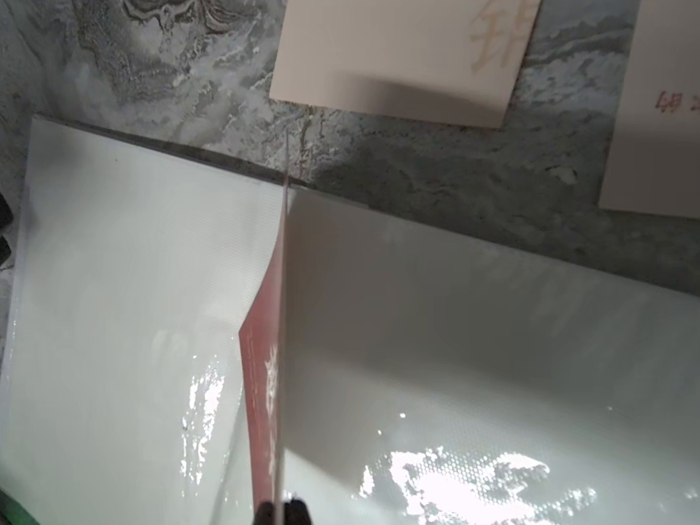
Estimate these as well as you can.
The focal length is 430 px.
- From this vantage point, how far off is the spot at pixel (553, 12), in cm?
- 15.2 cm
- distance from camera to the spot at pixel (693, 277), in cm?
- 14.1 cm
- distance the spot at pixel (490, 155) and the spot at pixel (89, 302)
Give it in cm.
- 20.6 cm
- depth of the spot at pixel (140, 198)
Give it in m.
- 0.201 m
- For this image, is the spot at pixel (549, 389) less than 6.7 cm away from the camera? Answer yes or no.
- no
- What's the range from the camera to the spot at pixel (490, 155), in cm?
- 15.9 cm
